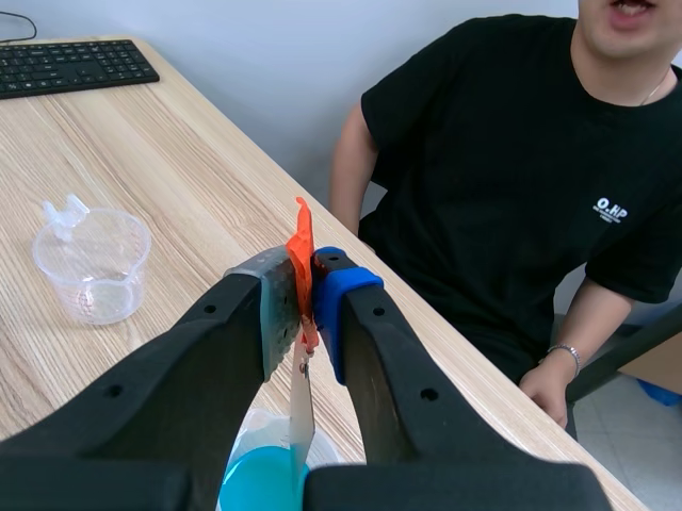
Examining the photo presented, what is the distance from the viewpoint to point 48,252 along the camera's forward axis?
37.0cm

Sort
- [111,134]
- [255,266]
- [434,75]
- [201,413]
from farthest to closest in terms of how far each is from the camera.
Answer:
1. [434,75]
2. [111,134]
3. [255,266]
4. [201,413]

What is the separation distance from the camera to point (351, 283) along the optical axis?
0.101 metres

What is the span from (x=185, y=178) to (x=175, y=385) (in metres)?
0.562

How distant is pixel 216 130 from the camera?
0.670 meters

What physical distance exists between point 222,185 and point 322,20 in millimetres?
416

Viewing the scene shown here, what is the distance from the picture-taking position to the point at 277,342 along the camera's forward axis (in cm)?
11.5

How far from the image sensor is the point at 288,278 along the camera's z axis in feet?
0.380

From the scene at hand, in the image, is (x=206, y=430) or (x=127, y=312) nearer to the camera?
(x=206, y=430)

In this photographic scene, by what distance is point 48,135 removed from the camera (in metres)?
0.557

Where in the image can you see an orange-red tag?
[301,240]

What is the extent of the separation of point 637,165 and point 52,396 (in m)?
0.747

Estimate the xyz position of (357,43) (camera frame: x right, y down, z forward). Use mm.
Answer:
(19, -415, 817)

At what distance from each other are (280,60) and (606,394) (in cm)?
158.8

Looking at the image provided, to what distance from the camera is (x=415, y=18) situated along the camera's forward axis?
78.7 cm

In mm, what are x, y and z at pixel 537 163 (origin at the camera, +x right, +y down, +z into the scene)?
(282, -134, 616)

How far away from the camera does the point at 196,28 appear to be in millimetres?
778
